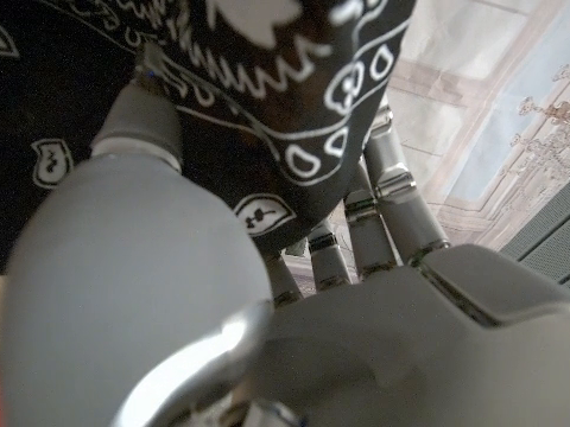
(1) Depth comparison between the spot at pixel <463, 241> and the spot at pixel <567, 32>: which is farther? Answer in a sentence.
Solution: Of the pair the spot at pixel <463, 241> and the spot at pixel <567, 32>, the one farther out is the spot at pixel <463, 241>.
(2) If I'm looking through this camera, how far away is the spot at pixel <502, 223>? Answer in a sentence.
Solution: In this image, the depth of the spot at pixel <502, 223> is roughly 55.9 cm.
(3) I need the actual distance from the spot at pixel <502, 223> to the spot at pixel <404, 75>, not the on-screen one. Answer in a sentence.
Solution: The spot at pixel <502, 223> and the spot at pixel <404, 75> sit about 40.2 cm from each other.
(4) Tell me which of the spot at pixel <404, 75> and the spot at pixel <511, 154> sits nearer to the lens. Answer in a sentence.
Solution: In this photo, of the spot at pixel <404, 75> and the spot at pixel <511, 154>, the one closer to the camera is the spot at pixel <404, 75>.
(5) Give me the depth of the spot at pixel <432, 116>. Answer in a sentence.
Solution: The range from the camera to the spot at pixel <432, 116> is 41.9 cm.
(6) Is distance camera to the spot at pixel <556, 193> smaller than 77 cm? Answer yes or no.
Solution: yes
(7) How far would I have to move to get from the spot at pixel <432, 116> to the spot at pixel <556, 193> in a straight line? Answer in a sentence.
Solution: The distance from the spot at pixel <432, 116> to the spot at pixel <556, 193> is 34.7 cm.
